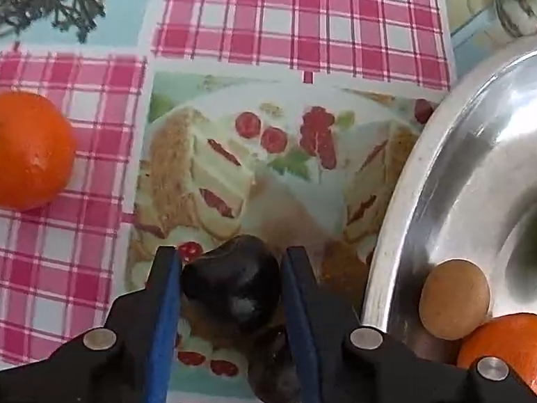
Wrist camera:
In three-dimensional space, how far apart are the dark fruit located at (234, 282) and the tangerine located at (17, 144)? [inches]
approx. 3.0 in
